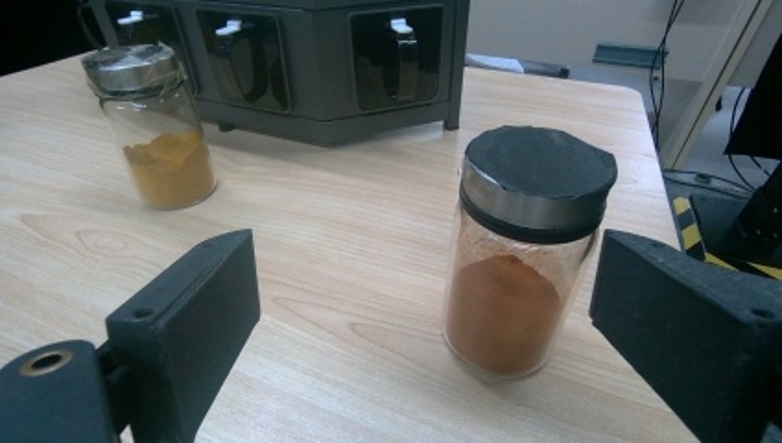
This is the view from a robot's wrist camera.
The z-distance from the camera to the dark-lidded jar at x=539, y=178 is 155 mm.
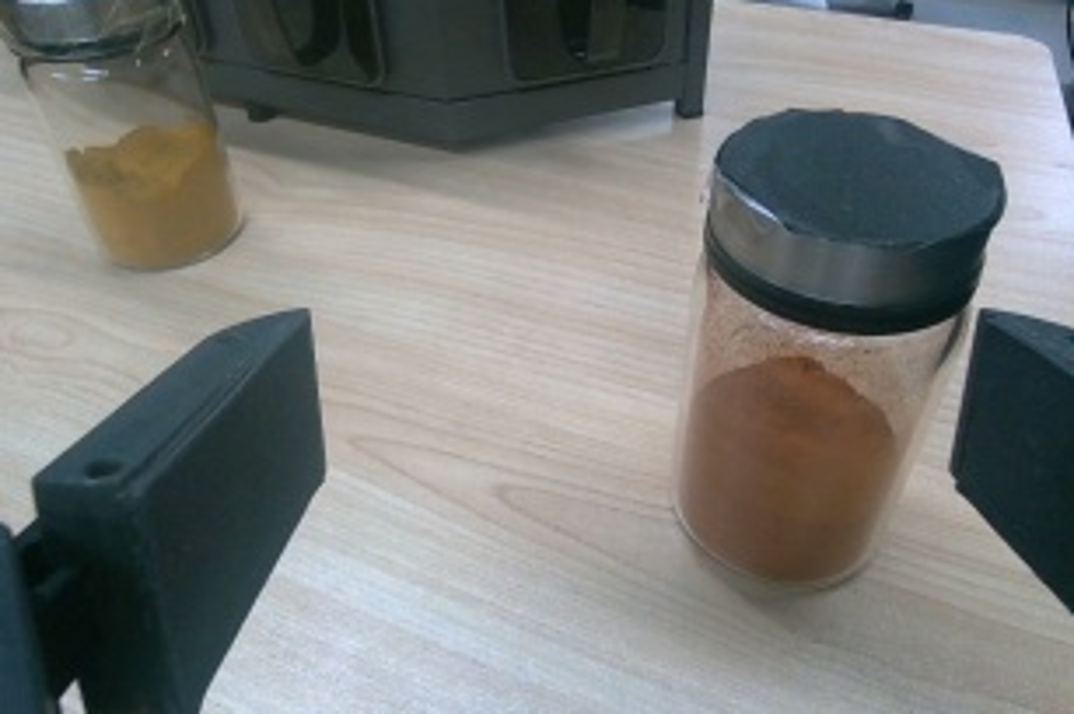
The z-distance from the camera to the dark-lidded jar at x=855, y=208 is 154 mm.
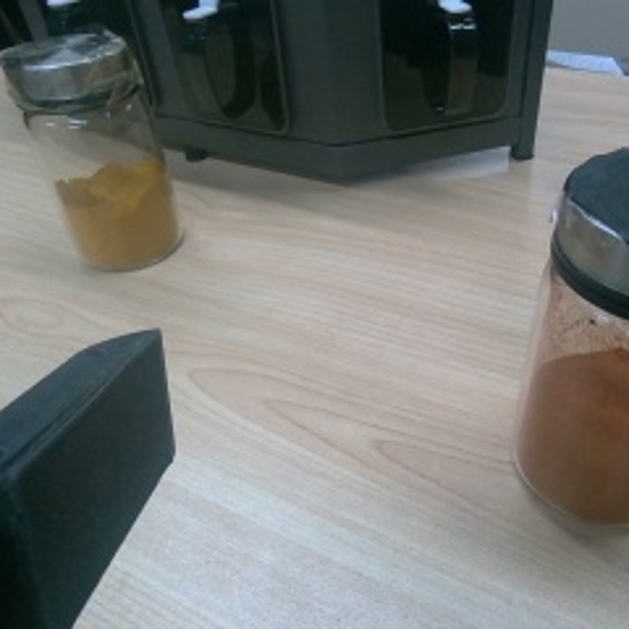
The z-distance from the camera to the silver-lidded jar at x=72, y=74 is 276 mm.
